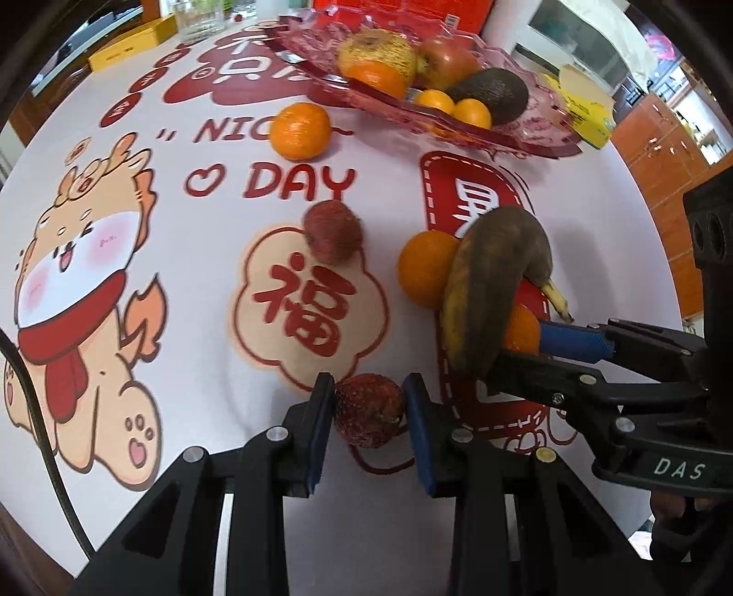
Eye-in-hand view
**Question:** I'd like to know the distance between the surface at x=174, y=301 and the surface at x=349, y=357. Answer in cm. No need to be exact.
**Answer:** 10 cm

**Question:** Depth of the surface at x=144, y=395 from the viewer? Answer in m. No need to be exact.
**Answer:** 0.11 m

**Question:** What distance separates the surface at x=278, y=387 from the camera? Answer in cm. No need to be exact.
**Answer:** 13 cm

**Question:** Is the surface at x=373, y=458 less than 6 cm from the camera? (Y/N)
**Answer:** N

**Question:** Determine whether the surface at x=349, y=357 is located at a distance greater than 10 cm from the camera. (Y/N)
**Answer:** Y

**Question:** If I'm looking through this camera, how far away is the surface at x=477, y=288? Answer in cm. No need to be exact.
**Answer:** 10 cm

